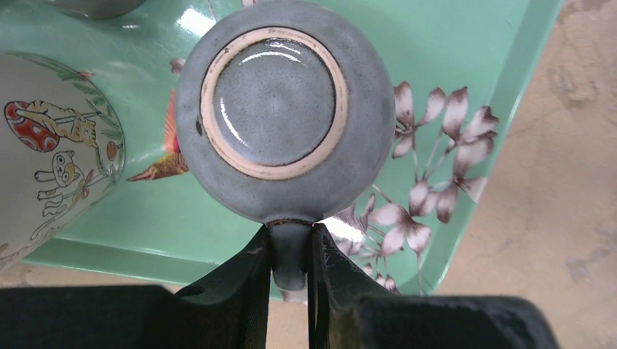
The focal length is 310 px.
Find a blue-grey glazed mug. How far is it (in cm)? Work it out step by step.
Pixel: (286, 103)
Edges: (217, 24), (351, 201)
Span in the image = √((351 − 217)² + (201 − 24)²) = 222 px
True span ≈ 8.2 cm
Distance = focal length × true span ÷ span in the image = 310 × 8.2 ÷ 222 = 11.5 cm
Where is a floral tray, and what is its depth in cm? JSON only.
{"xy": [459, 47], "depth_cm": 20.5}
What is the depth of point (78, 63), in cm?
18.1
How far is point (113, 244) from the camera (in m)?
0.218
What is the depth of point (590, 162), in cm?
25.0
